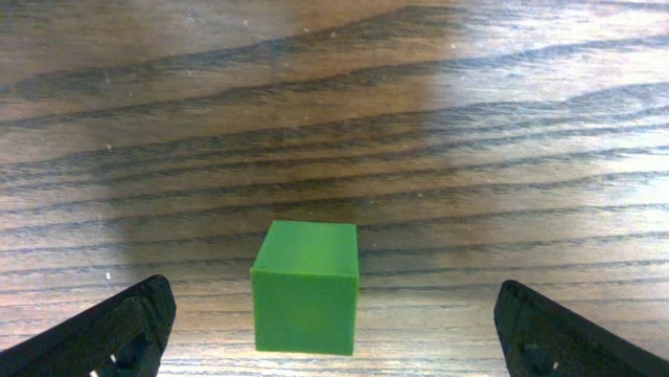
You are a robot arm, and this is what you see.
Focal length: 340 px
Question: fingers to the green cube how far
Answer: 20 mm.

